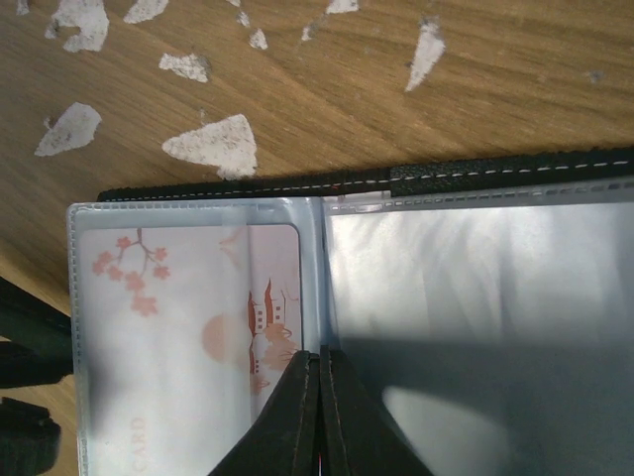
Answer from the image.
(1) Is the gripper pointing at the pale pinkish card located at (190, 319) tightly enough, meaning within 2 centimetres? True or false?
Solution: false
